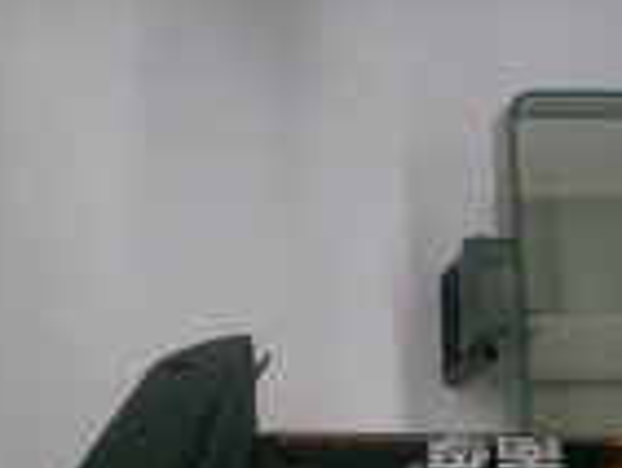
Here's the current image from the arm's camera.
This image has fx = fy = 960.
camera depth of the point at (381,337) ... 9 inches
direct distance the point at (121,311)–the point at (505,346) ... 4 inches
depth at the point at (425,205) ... 9 inches
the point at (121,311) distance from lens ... 9 inches
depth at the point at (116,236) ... 9 inches
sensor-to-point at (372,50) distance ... 10 inches
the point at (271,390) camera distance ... 9 inches
